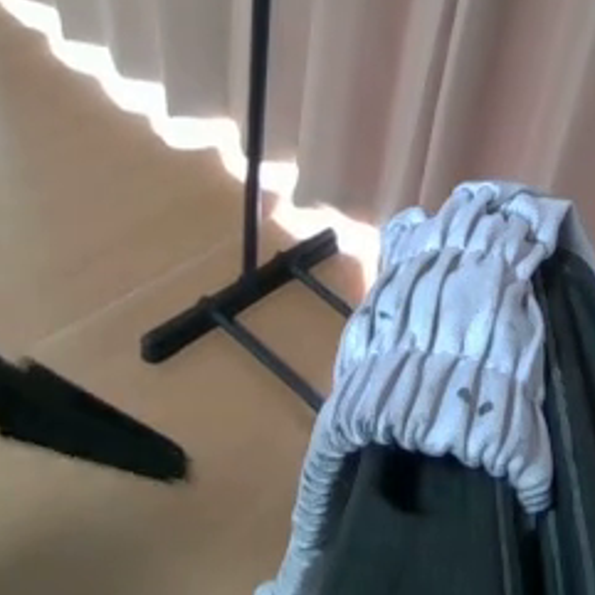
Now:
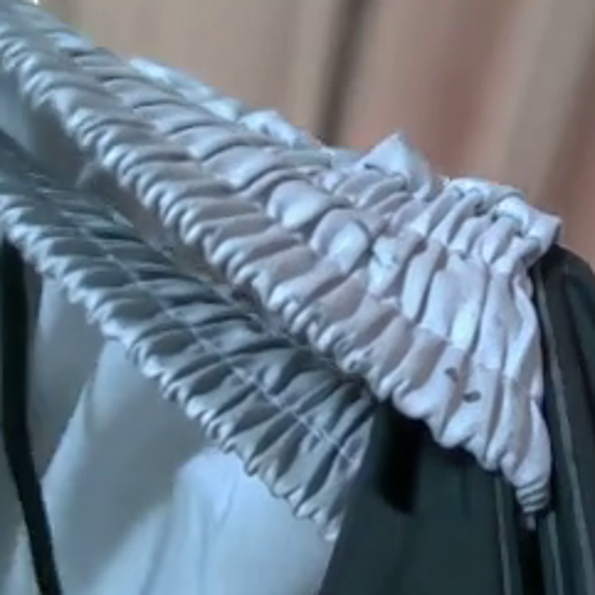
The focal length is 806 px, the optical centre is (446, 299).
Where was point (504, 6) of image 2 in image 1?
out of view
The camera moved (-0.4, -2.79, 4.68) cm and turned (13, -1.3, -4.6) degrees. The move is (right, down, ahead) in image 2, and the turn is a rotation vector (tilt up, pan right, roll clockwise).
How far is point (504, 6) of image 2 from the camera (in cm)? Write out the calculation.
In image 1: out of view, so can't triangulate
Depth ≈ 83.2 cm
